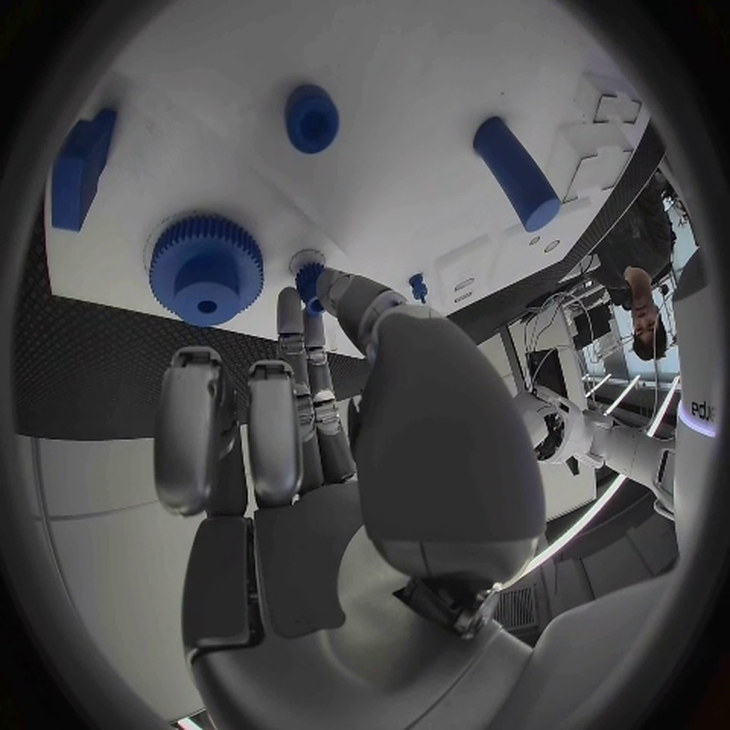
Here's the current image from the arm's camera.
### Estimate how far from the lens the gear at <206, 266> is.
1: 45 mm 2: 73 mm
2

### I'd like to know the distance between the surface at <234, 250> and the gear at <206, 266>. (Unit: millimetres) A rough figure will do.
15 mm

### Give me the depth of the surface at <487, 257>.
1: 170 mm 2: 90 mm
1

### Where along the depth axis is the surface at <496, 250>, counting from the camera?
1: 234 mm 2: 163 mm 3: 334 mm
2

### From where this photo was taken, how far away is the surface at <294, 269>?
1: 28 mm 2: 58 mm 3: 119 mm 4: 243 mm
3

